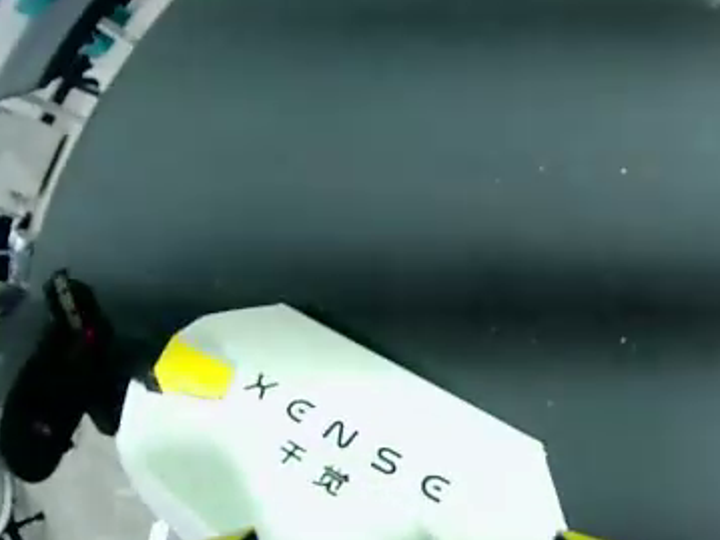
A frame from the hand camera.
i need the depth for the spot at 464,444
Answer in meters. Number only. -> 0.218
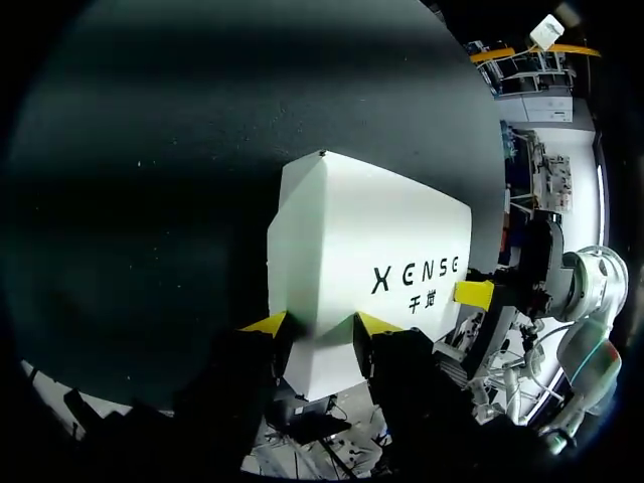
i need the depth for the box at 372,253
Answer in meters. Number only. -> 0.108
